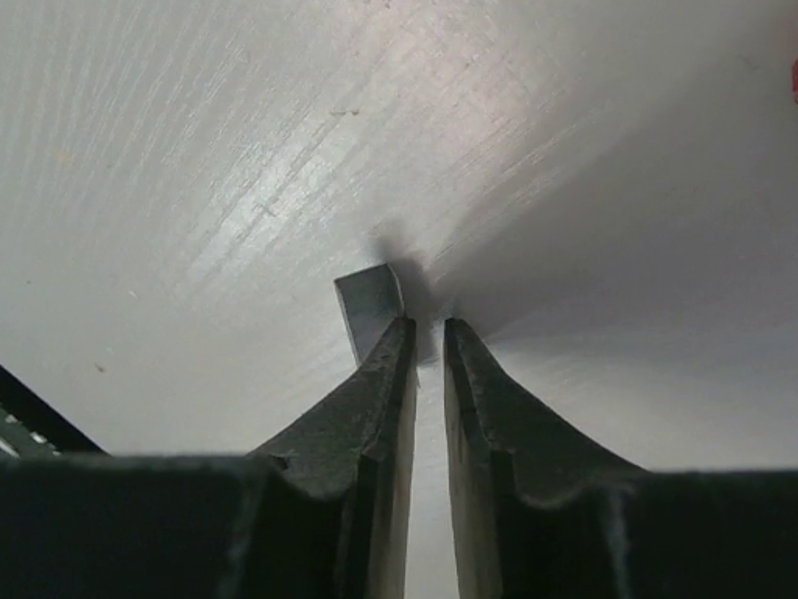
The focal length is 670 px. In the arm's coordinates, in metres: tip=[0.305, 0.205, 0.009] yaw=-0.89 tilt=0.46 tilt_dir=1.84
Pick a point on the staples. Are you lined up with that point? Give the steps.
Staples: at (370, 306)
Going straight down, the gripper lands at: (436, 323)
Gap right in the picture ≈ -0.016 m
Gap up in the picture ≈ 0.000 m
Picture right, in the arm's axes = (cos(yaw), sin(yaw)) = (cos(-0.89), sin(-0.89)) = (0.629, -0.777)
Picture up, in the arm's axes = (-sin(yaw), cos(yaw)) = (0.777, 0.629)
Move = gap right · picture right + gap up · picture up = -0.016 · (0.629, -0.777) + 0.000 · (0.777, 0.629) = (-0.010, 0.012) m
New position = tip + move = (0.305, 0.205) + (-0.010, 0.012) = (0.295, 0.217) m
Length of the move = √((-0.010)² + 0.012²) = 0.016 m
Lined up (within 0.02 m)? 0.016 < 0.02, so yes
